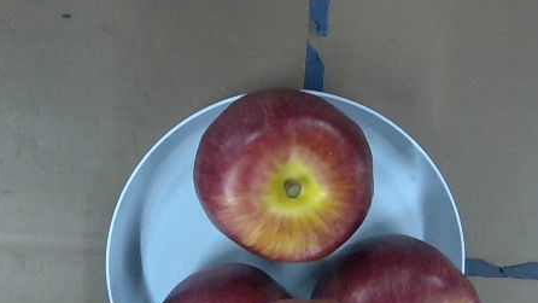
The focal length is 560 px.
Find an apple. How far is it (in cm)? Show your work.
Pixel: (284, 170)
Endpoints: (214, 120), (356, 229)
Apparent span = √((356 − 214)² + (229 − 120)²) = 179 px
Real span ≈ 7.5 cm
Distance from the camera = focal length × real span / apparent span = 560 × 7.5 / 179 = 23.5 cm
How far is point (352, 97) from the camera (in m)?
0.291
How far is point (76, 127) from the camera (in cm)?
29.3
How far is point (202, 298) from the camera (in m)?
0.256
